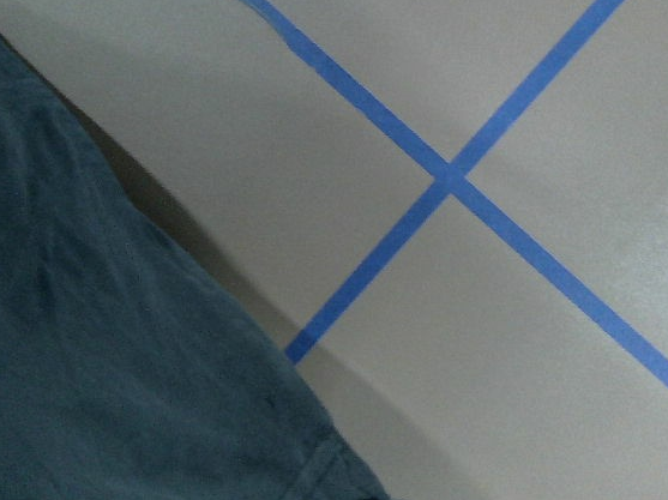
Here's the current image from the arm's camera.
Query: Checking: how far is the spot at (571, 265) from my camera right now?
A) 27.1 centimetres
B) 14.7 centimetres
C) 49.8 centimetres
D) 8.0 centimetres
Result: A)
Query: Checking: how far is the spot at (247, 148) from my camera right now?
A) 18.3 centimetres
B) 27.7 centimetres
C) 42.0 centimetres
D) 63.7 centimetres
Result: B)
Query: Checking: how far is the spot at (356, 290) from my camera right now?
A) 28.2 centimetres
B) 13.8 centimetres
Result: A)
